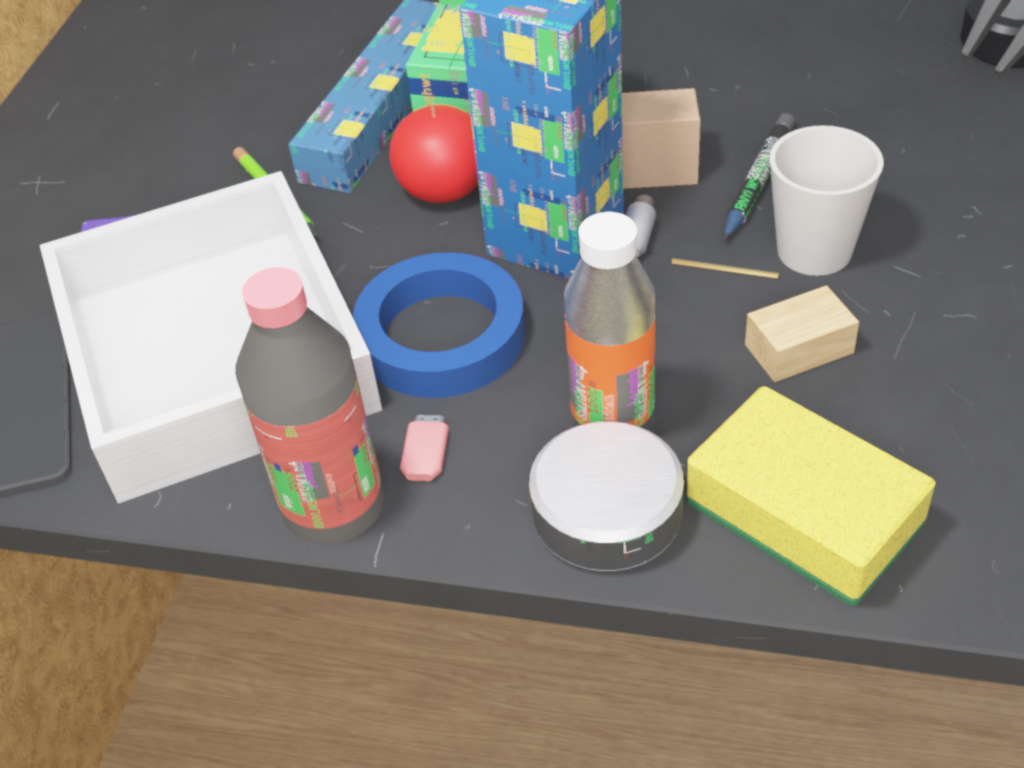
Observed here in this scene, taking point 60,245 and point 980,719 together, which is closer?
point 60,245

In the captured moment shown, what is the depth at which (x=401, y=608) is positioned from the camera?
1.630 meters

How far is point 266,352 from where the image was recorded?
651 millimetres

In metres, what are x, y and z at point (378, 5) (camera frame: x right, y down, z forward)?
(-0.116, -0.329, 1.138)

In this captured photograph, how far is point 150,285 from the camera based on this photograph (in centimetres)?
90.5

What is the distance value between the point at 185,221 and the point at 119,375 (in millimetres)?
118

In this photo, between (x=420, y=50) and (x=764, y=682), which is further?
(x=764, y=682)

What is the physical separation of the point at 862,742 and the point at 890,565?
32.92 inches

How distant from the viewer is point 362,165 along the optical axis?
0.970m

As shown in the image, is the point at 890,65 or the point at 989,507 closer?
the point at 989,507

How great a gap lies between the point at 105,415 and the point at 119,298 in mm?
122

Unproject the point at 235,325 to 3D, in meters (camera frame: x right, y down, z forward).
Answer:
(-0.184, -0.039, 0.871)

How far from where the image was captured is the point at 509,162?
2.730 ft

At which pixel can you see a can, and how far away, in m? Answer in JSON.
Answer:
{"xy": [607, 496], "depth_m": 0.711}

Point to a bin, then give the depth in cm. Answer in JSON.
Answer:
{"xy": [181, 327], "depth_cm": 87.4}

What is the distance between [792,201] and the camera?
82.3 centimetres

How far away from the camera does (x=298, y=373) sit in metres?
0.654

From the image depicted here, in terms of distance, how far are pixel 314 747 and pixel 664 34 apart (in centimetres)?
90.2

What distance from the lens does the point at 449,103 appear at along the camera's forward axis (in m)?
0.956
